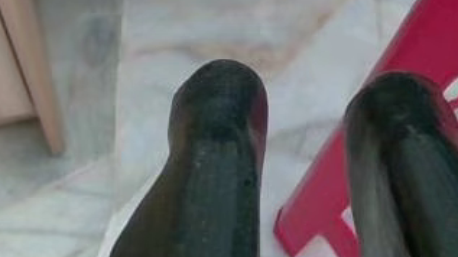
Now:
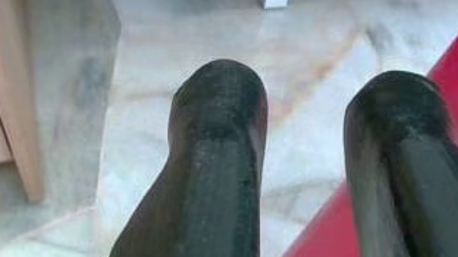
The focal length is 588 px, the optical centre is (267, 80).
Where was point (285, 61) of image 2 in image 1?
[285, 12]
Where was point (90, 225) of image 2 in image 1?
[111, 172]
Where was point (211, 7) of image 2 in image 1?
out of view
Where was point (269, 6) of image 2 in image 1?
out of view
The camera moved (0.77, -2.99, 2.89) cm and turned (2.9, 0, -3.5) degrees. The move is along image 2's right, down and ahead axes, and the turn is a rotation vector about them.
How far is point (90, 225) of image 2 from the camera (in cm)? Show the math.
In image 1: (111, 172)
Lens distortion: small
With the camera's turn undone = (111, 172) rotated by (-2.9, 0, 3.5) degrees = (103, 193)
Shift in y = 193 − 225 = -32 px
Pixels from centre = 193 − 80 = 113 px
Depth = (focal length × move down − pixels from centre × move ahead) ÷ shift = (588 × (-2.99) − 113 × 2.89) ÷ (-32) = (-1758.12 − 326.57) ÷ (-32) = -2084.69 ÷ (-32) = 65.1 cm
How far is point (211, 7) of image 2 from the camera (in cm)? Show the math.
In image 1: out of view, so can't triangulate
Depth ≈ 89.7 cm
